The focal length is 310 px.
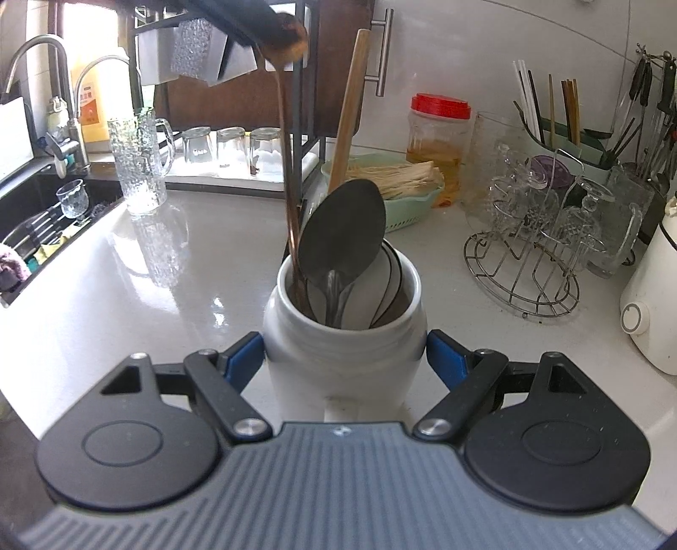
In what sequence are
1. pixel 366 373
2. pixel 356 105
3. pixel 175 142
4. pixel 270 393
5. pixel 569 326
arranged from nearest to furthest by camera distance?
pixel 366 373 < pixel 356 105 < pixel 270 393 < pixel 569 326 < pixel 175 142

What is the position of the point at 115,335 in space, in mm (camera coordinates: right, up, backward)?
(-230, -76, -248)

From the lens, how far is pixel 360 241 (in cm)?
11.4

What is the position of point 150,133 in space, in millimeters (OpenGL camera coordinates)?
(-296, 195, -386)

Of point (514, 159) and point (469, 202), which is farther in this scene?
point (469, 202)

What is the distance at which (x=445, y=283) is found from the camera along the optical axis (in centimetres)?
34.4

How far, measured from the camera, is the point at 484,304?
318 mm

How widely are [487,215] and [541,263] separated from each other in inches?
4.88

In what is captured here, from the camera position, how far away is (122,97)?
2.098ft

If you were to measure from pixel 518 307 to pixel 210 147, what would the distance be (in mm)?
550

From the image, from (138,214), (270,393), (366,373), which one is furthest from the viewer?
(138,214)

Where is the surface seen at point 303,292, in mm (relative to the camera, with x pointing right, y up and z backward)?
(-16, -12, -121)

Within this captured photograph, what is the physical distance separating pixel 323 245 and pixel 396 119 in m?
0.473

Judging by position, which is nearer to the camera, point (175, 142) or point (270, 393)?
point (270, 393)

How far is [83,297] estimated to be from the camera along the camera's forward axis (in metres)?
0.280

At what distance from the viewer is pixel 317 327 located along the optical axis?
0.104 meters

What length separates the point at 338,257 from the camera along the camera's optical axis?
115mm

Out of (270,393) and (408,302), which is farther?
(270,393)

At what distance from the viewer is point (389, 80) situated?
465 millimetres

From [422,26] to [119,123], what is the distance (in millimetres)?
499

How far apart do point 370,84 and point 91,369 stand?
530 mm

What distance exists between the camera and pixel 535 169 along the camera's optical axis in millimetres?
313

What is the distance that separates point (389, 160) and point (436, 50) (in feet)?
0.708
